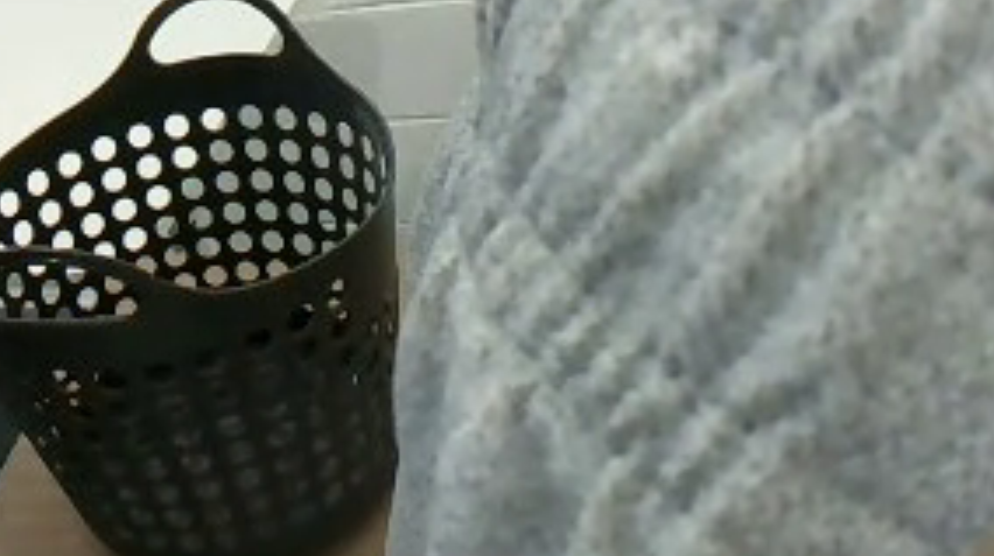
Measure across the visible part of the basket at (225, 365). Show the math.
Real span: about 23.3 cm
Edges: (49, 465), (390, 138)
Span in the image = sqrt((390 - 49)^2 + (465 - 138)^2) = 472 px
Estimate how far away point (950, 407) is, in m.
0.06
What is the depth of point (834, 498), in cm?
6.5
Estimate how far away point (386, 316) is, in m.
0.62
